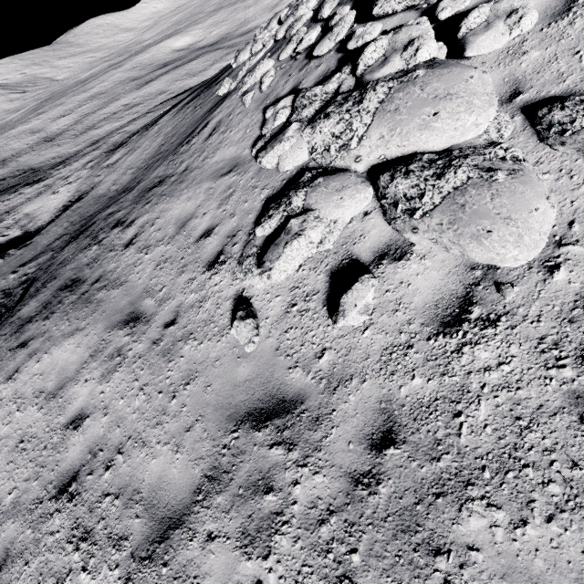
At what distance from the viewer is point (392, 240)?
3.64 m

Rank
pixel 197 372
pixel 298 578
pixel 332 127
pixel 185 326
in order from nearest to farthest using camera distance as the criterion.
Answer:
pixel 298 578
pixel 197 372
pixel 332 127
pixel 185 326

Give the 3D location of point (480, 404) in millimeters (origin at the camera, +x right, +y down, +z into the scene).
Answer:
(1627, 973, 2521)

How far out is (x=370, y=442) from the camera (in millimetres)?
2803

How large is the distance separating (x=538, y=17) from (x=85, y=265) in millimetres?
11328

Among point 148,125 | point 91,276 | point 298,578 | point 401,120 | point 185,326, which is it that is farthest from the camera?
point 148,125

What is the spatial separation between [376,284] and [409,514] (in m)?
2.18

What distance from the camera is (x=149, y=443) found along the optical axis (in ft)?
13.5

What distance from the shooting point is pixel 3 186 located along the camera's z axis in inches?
2146

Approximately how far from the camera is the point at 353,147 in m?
4.43

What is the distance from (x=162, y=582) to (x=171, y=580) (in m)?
0.11

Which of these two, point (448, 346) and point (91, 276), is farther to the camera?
point (91, 276)

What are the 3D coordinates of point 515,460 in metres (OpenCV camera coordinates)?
(1.72, 1.30, 2.25)

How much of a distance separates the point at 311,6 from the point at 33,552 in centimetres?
1473

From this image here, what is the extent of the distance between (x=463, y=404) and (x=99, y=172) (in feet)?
77.5

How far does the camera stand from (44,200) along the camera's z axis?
21797 mm

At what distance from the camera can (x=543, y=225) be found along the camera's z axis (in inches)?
105

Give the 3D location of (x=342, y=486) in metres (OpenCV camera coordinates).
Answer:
(0.47, 1.82, 2.72)

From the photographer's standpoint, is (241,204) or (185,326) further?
(241,204)

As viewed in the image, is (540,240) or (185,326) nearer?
(540,240)

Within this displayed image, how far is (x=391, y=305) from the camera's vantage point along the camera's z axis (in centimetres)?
332

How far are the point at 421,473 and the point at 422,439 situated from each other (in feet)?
0.87

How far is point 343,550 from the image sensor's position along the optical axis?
8.11 ft
